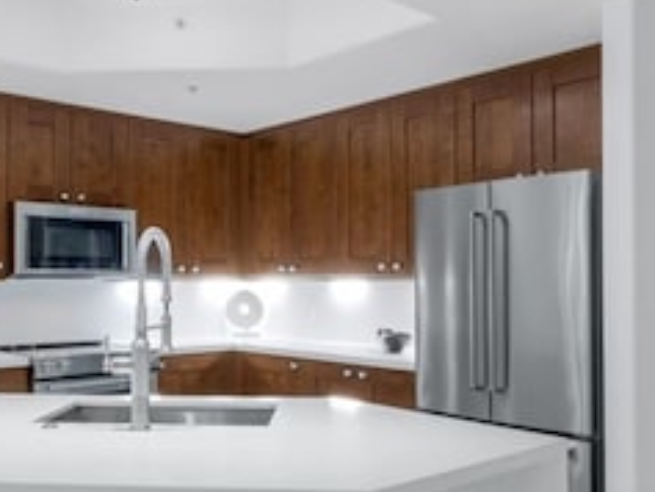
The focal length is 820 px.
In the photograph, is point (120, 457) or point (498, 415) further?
point (498, 415)

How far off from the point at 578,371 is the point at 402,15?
1.69 m

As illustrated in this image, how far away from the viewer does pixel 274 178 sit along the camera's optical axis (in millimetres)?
5498

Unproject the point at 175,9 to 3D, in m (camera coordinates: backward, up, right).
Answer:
(-4.19, 1.19, -0.78)

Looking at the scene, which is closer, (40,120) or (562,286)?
(562,286)

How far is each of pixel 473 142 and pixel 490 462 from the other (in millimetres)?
2668

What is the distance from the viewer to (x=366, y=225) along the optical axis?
4876 mm

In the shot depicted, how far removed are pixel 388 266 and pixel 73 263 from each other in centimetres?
182

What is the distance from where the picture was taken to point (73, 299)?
16.9ft

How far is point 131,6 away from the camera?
165 inches

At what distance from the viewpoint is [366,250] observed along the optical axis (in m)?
4.87

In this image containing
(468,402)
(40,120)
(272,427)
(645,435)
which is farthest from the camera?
(40,120)

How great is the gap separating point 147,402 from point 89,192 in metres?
2.86

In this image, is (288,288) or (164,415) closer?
(164,415)

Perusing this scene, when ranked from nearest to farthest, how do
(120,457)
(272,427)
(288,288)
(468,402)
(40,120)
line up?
(120,457) < (272,427) < (468,402) < (40,120) < (288,288)

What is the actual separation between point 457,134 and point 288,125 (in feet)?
4.74

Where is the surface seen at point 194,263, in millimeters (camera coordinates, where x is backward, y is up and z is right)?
(-5385, -130, -890)

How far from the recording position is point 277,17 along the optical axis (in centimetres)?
415

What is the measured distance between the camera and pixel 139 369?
2.28m

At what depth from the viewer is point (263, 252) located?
18.1 ft

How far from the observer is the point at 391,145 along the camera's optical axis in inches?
185

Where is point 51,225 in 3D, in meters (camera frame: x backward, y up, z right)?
(-4.59, 0.11, -1.58)

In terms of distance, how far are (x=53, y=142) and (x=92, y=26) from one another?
2.71 ft
